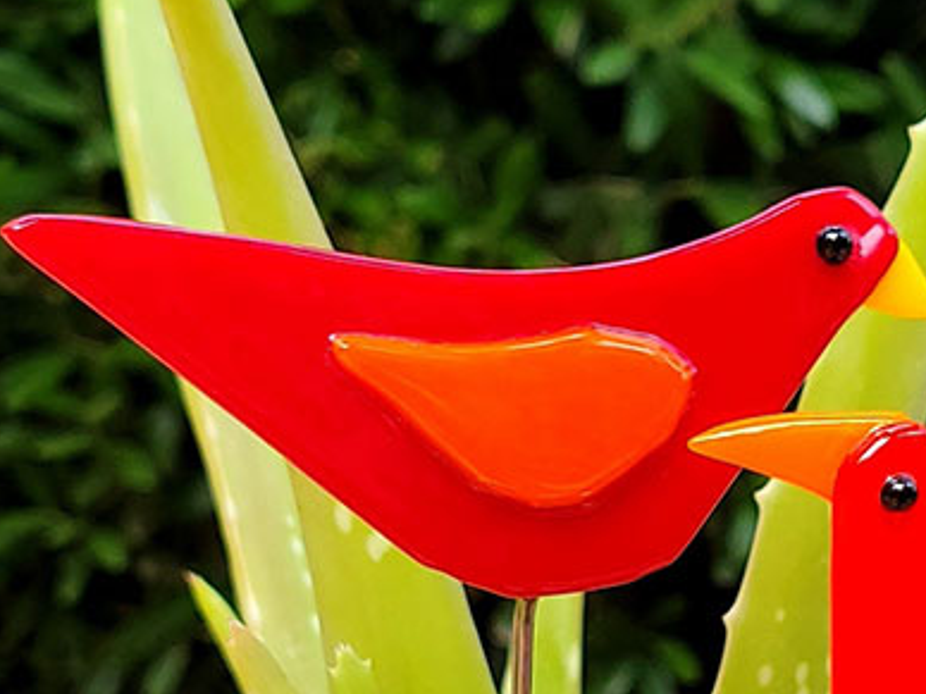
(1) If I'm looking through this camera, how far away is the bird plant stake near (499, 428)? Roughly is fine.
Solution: about 33 centimeters
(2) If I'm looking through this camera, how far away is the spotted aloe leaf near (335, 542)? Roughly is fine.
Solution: about 41 centimeters
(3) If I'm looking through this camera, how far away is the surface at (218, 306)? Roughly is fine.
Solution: about 33 centimeters
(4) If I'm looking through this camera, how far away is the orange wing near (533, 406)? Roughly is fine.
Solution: about 33 centimeters
